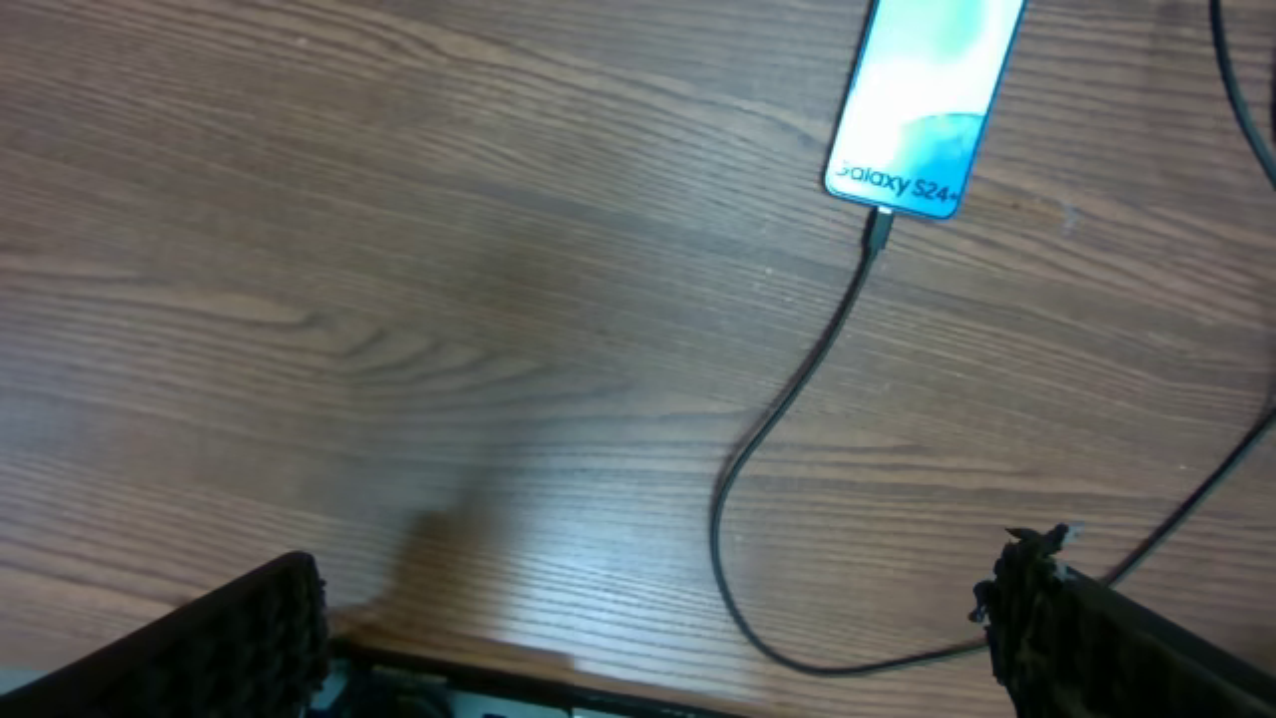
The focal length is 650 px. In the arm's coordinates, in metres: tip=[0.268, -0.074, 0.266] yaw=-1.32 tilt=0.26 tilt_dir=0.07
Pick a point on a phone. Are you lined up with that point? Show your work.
Phone: pixel (942, 40)
Spot straight below the gripper: (615, 323)
Gap right in the image ≈ 0.167 m
Gap up in the image ≈ 0.150 m
Image right, in the arm's axes = (cos(yaw), sin(yaw)) = (cos(-1.32), sin(-1.32)) = (0.248, -0.969)
Image up, in the arm's axes = (-sin(yaw), cos(yaw)) = (0.969, 0.248)
Move = gap right × image right + gap up × image up = 0.167 × (0.248, -0.969) + 0.150 × (0.969, 0.248) = (0.187, -0.125) m
New position = tip + move = (0.268, -0.074) + (0.187, -0.125) = (0.455, -0.199) m
Length of the move = √(0.187² + (-0.125)²) = 0.225 m
Lined up (within 0.02 m)? 0.225 ≥ 0.02, so no
